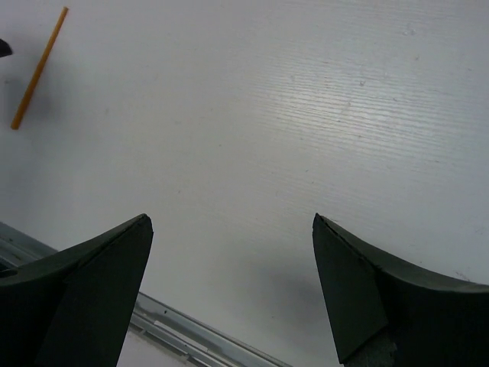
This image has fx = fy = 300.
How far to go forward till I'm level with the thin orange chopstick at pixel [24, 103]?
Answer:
about 28.0 centimetres
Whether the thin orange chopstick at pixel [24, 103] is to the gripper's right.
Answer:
no
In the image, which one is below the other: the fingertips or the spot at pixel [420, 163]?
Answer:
the fingertips
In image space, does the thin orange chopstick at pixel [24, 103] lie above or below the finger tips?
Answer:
above
